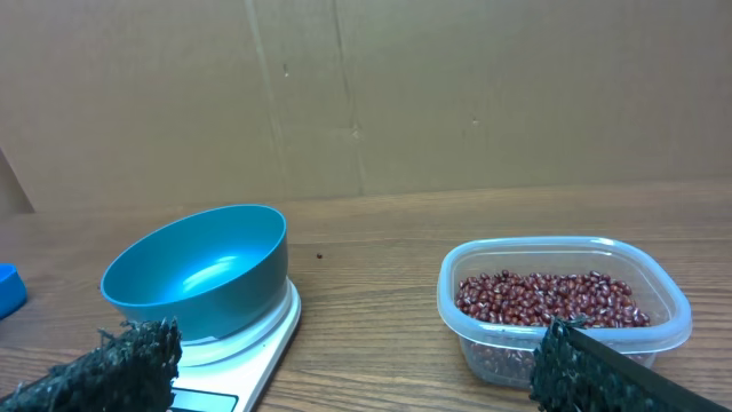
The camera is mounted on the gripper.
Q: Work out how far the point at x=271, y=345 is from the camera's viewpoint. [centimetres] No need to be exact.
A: 33 cm.
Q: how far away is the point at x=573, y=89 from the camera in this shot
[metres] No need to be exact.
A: 0.52 m.
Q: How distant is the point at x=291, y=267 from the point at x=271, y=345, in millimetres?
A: 159 mm.
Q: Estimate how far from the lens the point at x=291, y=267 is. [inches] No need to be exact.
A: 19 in.
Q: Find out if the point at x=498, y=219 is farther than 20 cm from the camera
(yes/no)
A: Yes.
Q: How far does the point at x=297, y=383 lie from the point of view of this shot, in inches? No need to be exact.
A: 12 in.
